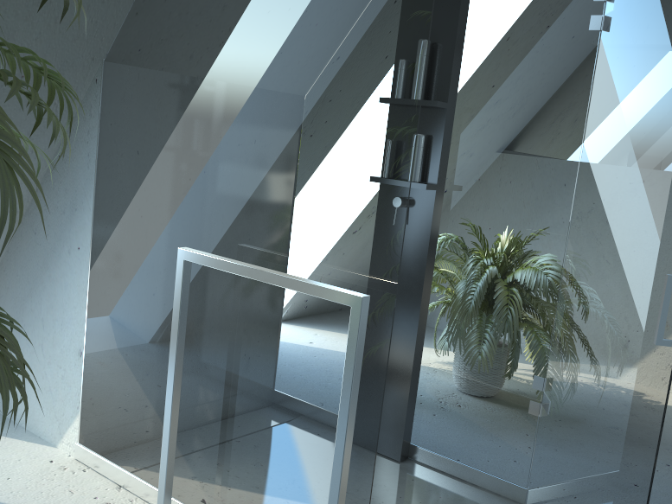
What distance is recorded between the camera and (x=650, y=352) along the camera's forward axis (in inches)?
68.1

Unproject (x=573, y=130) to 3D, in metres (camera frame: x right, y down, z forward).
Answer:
(0.79, -0.40, 2.55)

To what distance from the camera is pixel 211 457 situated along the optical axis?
7.32ft

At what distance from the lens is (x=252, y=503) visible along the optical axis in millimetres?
2135

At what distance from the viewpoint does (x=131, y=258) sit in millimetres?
2419

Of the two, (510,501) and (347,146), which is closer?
(347,146)

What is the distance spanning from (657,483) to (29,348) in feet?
8.13

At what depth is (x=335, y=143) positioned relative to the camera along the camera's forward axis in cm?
190

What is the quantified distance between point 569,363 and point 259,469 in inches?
39.4

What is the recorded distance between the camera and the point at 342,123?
1878mm

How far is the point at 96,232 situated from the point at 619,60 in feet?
5.62

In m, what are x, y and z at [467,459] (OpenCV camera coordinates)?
(0.49, 0.77, 2.85)

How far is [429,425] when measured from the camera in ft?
9.66

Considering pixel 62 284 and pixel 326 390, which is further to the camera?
pixel 62 284

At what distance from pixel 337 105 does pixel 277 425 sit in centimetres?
86

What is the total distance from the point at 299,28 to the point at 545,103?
3.40 ft

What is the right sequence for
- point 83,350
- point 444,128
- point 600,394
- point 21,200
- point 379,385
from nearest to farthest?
point 21,200 < point 379,385 < point 600,394 < point 83,350 < point 444,128

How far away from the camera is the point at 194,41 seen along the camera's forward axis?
7.20ft

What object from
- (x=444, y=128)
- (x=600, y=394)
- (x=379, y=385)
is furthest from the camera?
(x=444, y=128)

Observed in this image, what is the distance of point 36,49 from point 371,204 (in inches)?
46.7

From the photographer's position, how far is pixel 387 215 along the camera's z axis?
1.81 m

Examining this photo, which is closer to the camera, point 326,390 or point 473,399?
point 326,390

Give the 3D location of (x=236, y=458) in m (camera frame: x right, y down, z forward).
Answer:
(-0.28, 0.59, 2.16)
